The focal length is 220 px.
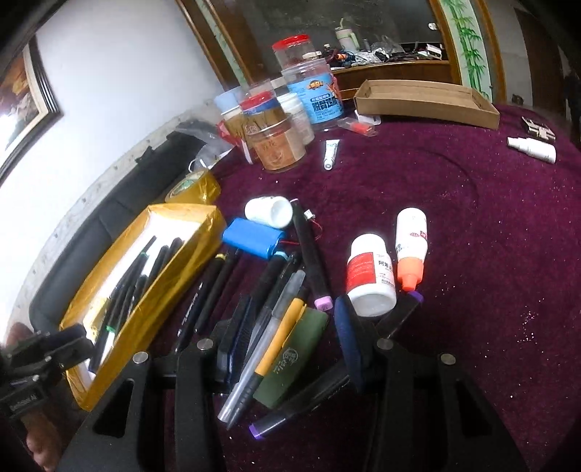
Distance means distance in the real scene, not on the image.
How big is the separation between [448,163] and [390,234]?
6.24 inches

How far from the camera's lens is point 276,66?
1.18 meters

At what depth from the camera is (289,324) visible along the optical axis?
0.16 meters

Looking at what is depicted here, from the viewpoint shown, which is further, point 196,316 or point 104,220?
point 104,220

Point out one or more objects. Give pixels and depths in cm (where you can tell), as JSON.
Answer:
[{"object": "tray", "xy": [174, 268], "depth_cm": 22.2}, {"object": "purple-capped marker", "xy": [298, 406], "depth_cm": 11.1}, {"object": "blue pack", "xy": [254, 237], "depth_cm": 23.0}, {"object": "green case", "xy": [298, 359], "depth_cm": 13.6}, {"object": "clear pen", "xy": [275, 315]}, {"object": "yellow pen", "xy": [279, 338], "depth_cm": 15.6}]

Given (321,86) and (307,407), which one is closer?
(307,407)

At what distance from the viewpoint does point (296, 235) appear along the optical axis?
0.23 meters

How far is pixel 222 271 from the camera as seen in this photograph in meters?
0.23

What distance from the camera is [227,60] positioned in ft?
3.95

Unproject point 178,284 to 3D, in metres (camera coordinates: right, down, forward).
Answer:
(-0.128, 0.045, 0.227)

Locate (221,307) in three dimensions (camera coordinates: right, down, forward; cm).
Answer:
(-6.9, 6.2, 20.6)

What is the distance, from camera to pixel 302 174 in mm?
332

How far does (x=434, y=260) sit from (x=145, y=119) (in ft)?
5.60

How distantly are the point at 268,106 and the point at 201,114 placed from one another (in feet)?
5.05

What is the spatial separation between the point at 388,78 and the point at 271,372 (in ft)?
3.90

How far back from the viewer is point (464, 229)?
16.2 centimetres

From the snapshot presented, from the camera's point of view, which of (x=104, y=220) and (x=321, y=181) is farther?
(x=104, y=220)

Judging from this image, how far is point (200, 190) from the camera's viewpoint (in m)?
0.36
